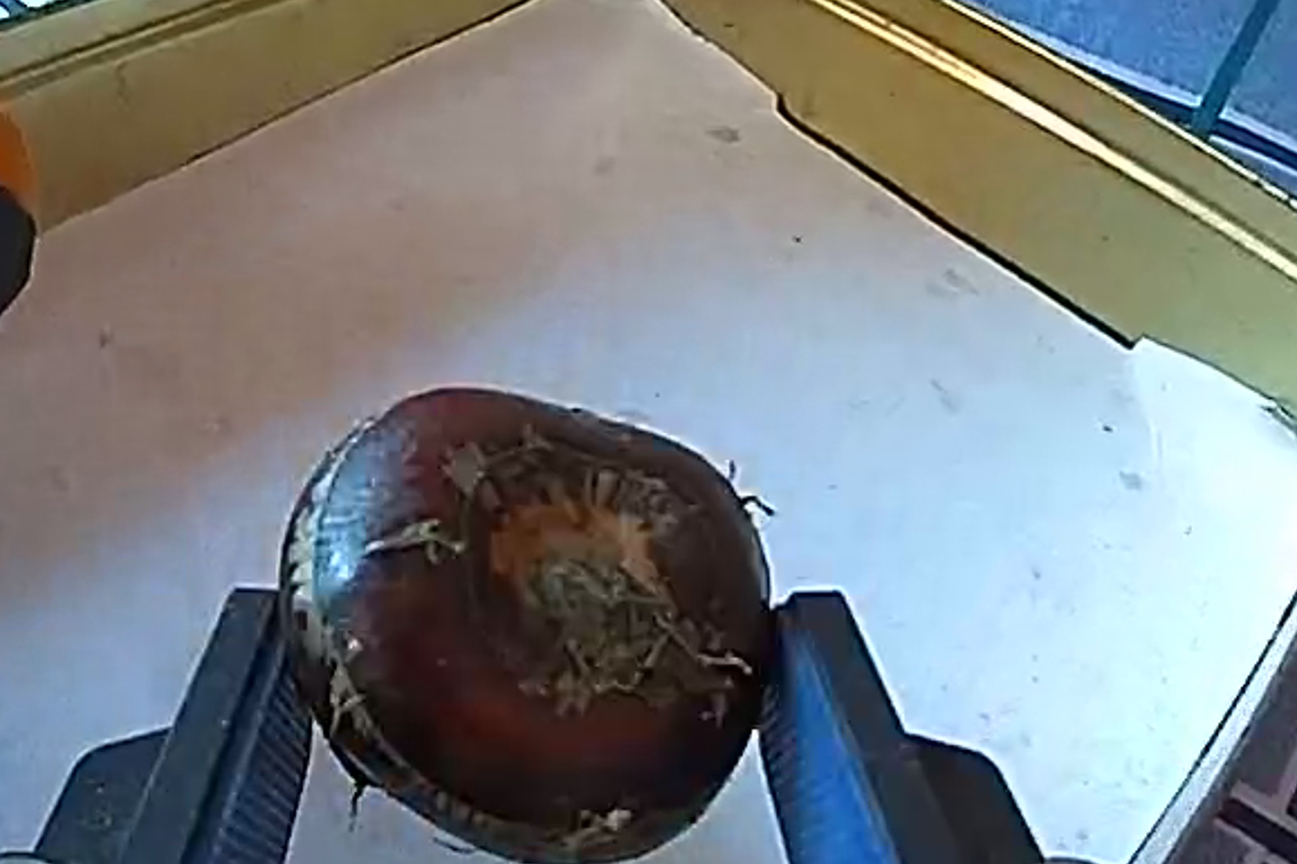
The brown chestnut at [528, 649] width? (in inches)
1.5 inches

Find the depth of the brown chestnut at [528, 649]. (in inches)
3.9 inches

